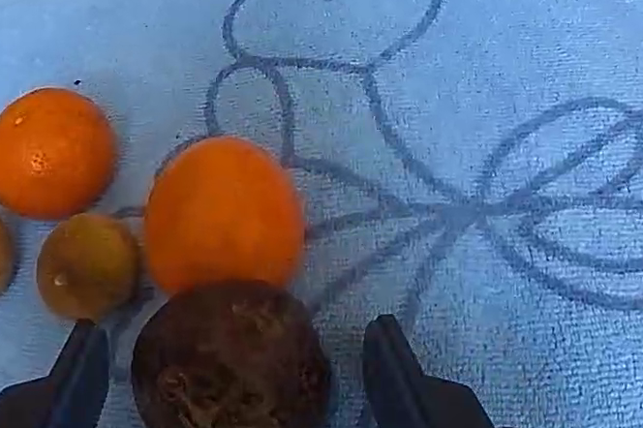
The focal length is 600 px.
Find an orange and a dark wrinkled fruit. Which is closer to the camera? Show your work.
Orange: at (222, 214), depth ≈ 12.5 cm
Dark wrinkled fruit: at (228, 362), depth ≈ 10.4 cm
Comparison: 10.4 < 12.5
Closer to the camera: dark wrinkled fruit
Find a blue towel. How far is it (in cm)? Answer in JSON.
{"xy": [593, 92], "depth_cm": 14.8}
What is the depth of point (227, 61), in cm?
19.3
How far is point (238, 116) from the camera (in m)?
0.177
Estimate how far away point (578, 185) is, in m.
0.134
